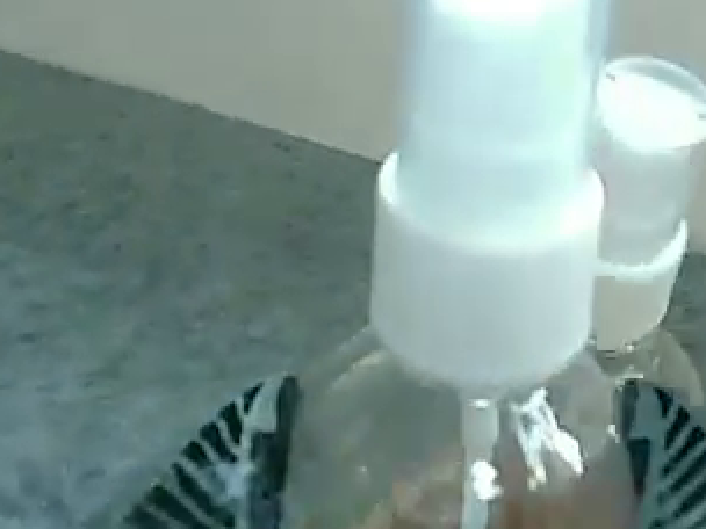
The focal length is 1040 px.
Estimate the camera's range to the spray-topped bottle seen at (484, 237). Measure in cm. A rough figure will do. -> 10 cm
Which lies at the greater depth: the spot at pixel (56, 128) or the spot at pixel (474, 84)? -> The spot at pixel (56, 128)
Tell me how far into the scene the spot at pixel (477, 172) sits, measured from the camera. Measure in cm. A rough figure will do. -> 10 cm
Estimate the camera's range to the spot at pixel (310, 98). Measure in cm. A rough figure will do. -> 44 cm
Estimate depth: the spot at pixel (421, 177). Measure in cm. A rough figure will do. -> 10 cm
